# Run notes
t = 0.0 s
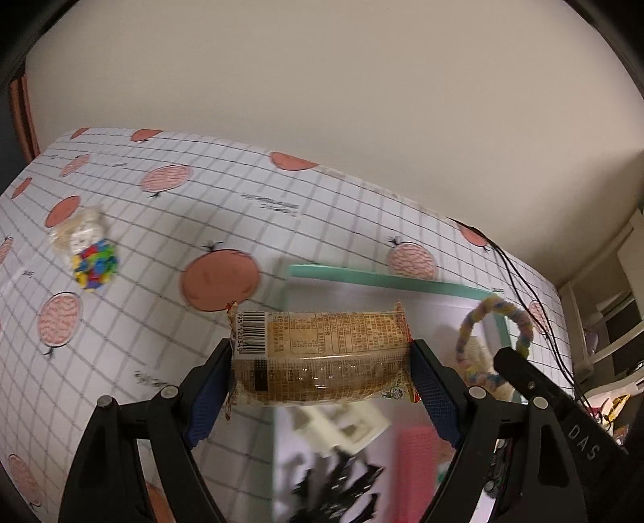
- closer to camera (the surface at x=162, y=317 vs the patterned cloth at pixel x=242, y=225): The surface at x=162, y=317
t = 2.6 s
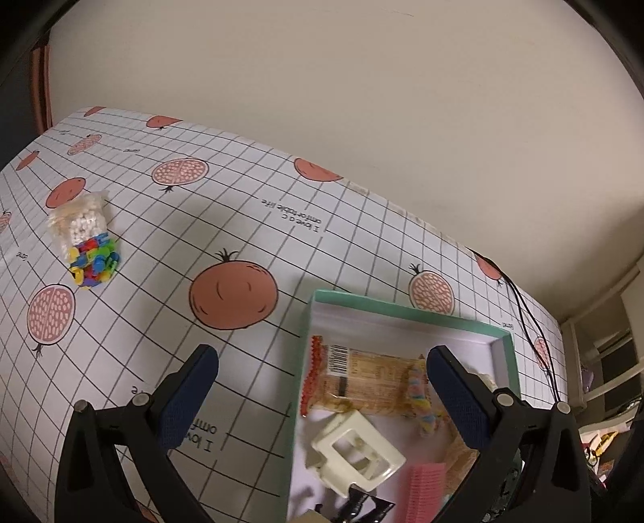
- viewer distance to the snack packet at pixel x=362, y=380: 148 mm
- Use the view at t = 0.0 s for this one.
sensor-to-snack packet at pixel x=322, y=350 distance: 100 mm
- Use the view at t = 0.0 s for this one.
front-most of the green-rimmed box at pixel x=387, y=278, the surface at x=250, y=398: The surface at x=250, y=398
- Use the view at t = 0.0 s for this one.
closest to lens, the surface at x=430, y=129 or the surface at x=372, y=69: The surface at x=372, y=69
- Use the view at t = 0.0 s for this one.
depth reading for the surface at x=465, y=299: 236 mm
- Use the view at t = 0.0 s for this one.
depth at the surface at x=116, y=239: 195 mm
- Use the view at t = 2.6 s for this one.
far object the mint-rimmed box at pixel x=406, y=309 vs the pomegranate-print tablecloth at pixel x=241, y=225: The pomegranate-print tablecloth
